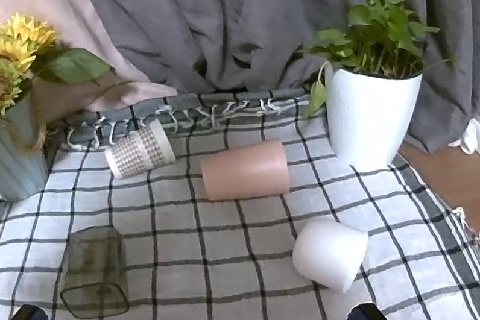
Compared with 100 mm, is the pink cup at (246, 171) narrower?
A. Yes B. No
A.

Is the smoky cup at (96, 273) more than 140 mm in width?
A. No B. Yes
A.

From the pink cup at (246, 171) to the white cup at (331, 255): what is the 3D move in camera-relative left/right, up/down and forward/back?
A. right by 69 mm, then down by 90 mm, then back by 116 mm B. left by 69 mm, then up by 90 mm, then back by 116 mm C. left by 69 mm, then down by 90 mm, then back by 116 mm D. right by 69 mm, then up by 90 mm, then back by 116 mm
A.

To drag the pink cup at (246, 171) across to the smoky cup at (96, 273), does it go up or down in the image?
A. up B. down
B.

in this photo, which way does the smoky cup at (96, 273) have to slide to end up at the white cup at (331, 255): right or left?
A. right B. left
A.

